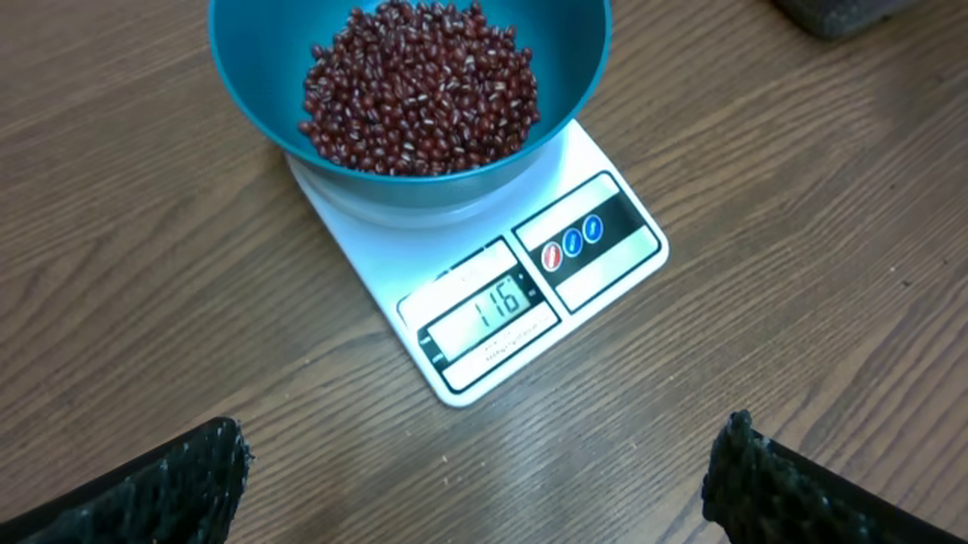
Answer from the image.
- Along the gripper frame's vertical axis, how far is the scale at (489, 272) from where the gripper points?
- 4.0 centimeters down
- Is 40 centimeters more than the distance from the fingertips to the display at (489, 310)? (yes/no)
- yes
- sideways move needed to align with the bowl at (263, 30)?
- 10.3 centimeters to the left
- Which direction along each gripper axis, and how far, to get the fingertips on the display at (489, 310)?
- 0.2 centimeters to the right / 5.6 centimeters down / 14.9 centimeters forward
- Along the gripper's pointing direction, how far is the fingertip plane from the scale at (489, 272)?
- approximately 16.1 centimeters
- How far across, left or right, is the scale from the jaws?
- 0.2 centimeters to the right
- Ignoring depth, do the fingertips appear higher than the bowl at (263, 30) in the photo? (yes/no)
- no
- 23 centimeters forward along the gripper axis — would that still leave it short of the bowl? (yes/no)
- no
